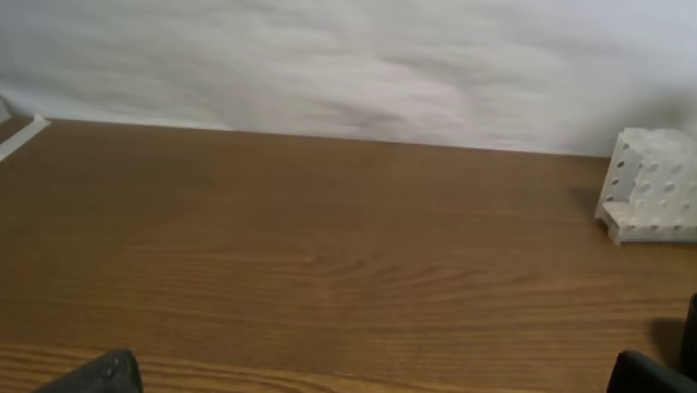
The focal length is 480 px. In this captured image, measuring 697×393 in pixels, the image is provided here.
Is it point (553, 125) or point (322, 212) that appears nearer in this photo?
point (322, 212)

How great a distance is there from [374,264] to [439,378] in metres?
0.125

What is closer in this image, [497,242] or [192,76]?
[497,242]

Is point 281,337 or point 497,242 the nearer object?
point 281,337

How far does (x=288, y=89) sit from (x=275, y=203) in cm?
19.8

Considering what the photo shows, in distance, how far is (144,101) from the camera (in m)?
0.668

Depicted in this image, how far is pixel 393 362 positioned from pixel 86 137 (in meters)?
0.531

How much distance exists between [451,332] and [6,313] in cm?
32.2

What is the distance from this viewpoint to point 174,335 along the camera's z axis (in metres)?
0.337

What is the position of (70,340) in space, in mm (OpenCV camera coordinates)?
(-189, 98, 334)

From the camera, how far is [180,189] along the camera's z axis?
523 mm

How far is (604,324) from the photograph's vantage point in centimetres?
34.5

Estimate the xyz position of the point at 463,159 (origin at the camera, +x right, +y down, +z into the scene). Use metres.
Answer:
(0.143, -0.046, 0.591)

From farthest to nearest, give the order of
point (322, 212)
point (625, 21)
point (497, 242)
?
point (625, 21)
point (322, 212)
point (497, 242)

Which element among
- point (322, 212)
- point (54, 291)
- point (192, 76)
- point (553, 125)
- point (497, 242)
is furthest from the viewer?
point (192, 76)

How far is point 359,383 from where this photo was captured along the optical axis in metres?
0.301

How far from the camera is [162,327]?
1.130 feet

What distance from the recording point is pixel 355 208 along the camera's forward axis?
0.487 m

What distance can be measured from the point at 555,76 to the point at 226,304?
1.505 ft

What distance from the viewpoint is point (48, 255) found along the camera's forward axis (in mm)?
417

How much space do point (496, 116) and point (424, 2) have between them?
16.6 centimetres

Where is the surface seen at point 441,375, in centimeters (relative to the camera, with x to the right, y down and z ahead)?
(6.0, 11.6, 30.5)

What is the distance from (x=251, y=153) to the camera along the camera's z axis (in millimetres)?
603
